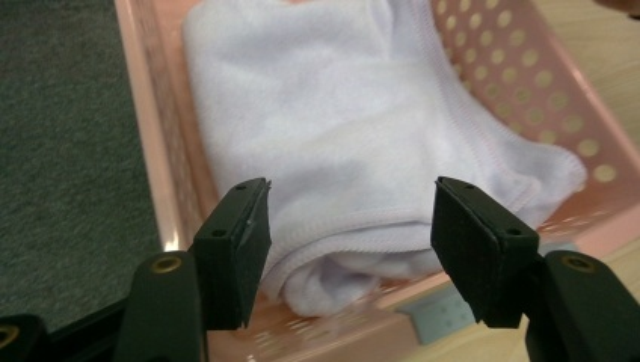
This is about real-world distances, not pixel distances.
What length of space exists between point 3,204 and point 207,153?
910mm

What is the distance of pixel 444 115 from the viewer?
8.24 inches

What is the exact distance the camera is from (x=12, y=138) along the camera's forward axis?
820 mm

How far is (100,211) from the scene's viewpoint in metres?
0.798

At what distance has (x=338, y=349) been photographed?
9.9cm

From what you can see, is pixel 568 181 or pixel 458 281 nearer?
pixel 458 281

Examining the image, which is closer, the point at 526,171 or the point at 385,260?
the point at 385,260

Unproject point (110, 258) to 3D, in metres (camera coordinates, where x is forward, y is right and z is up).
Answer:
(0.767, -0.494, -0.183)

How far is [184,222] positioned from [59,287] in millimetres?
848

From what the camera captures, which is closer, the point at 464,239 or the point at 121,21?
the point at 464,239

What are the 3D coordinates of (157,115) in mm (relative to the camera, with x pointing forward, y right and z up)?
(112, -56, 23)

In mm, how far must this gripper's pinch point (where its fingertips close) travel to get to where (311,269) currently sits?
50

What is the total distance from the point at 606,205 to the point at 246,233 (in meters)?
0.183

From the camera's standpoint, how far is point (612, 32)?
0.344 m

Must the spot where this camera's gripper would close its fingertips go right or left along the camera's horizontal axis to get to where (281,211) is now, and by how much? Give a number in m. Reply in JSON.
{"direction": "left", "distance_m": 0.027}

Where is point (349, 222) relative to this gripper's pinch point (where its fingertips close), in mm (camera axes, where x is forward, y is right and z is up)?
(32, 3, -11)

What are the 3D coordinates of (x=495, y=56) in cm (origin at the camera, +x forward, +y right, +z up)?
(21.0, 11.3, 8.1)

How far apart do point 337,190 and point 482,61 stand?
0.471 feet

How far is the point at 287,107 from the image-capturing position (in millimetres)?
177

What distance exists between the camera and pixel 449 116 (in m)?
0.211

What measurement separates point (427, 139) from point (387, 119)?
27 millimetres

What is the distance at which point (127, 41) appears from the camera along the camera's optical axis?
117 mm

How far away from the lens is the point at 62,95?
34.78 inches

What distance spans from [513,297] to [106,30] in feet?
4.074

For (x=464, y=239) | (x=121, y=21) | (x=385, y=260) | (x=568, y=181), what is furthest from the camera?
(x=568, y=181)

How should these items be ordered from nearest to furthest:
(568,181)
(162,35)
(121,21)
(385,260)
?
(121,21) → (385,260) → (568,181) → (162,35)

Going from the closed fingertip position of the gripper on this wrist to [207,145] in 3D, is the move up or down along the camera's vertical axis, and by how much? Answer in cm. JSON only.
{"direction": "up", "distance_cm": 2.5}
